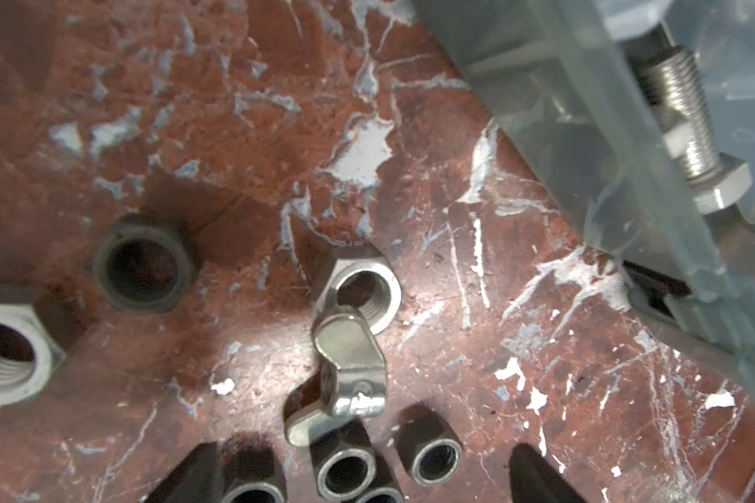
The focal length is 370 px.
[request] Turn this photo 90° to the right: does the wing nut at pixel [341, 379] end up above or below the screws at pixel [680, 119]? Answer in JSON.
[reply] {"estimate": "above"}
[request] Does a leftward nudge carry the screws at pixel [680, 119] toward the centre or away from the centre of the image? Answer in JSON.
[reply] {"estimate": "toward the centre"}
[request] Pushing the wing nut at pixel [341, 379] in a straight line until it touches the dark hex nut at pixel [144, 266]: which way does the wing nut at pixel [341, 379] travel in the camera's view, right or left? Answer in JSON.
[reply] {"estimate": "left"}
